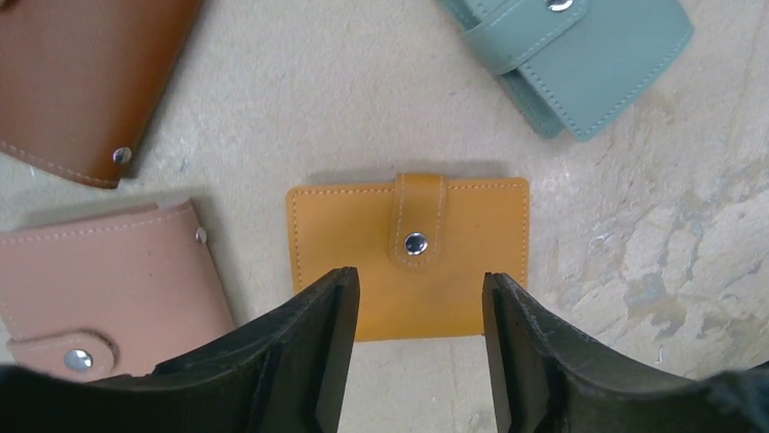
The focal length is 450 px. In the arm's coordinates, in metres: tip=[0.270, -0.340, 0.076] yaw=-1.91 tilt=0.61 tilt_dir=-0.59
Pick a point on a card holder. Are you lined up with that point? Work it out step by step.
Card holder: pixel (429, 231)
Going straight down, the gripper lands at: (407, 239)
Gap right in the picture ≈ 0.008 m
Gap up in the picture ≈ 0.003 m
Picture right, in the arm's axes = (cos(yaw), sin(yaw)) = (cos(-1.91), sin(-1.91)) = (-0.333, -0.943)
Picture up, in the arm's axes = (-sin(yaw), cos(yaw)) = (0.943, -0.333)
Move = gap right · picture right + gap up · picture up = 0.008 · (-0.333, -0.943) + 0.003 · (0.943, -0.333) = (0.000, -0.009) m
Target = tip + move = (0.270, -0.340) + (0.000, -0.009) = (0.270, -0.349) m
Length of the move = √(0.000² + (-0.009)²) = 0.009 m
Lined up (within 0.02 m)? 0.009 < 0.02, so yes
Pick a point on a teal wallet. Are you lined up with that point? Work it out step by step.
Teal wallet: pixel (572, 19)
Going straight down, the gripper lands at: (407, 239)
Gap right in the picture ≈ 0.060 m
Gap up in the picture ≈ 0.087 m
Picture right, in the arm's axes = (cos(yaw), sin(yaw)) = (cos(-1.91), sin(-1.91)) = (-0.333, -0.943)
Picture up, in the arm's axes = (-sin(yaw), cos(yaw)) = (0.943, -0.333)
Move = gap right · picture right + gap up · picture up = 0.060 · (-0.333, -0.943) + 0.087 · (0.943, -0.333) = (0.062, -0.086) m
Target = tip + move = (0.270, -0.340) + (0.062, -0.086) = (0.332, -0.426) m
Length of the move = √(0.062² + (-0.086)²) = 0.106 m
Lined up (within 0.02 m)? 0.106 ≥ 0.02, so no
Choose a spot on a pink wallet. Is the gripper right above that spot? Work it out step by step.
Pink wallet: pixel (112, 300)
Going straight down, the gripper lands at: (407, 239)
Gap right in the picture ≈ -0.117 m
Gap up in the picture ≈ -0.020 m
Picture right, in the arm's axes = (cos(yaw), sin(yaw)) = (cos(-1.91), sin(-1.91)) = (-0.333, -0.943)
Picture up, in the arm's axes = (-sin(yaw), cos(yaw)) = (0.943, -0.333)
Move = gap right · picture right + gap up · picture up = -0.117 · (-0.333, -0.943) + (-0.020) · (0.943, -0.333) = (0.020, 0.117) m
Target = tip + move = (0.270, -0.340) + (0.020, 0.117) = (0.290, -0.223) m
Length of the move = √(0.020² + 0.117²) = 0.119 m
Lined up (within 0.02 m)? 0.119 ≥ 0.02, so no
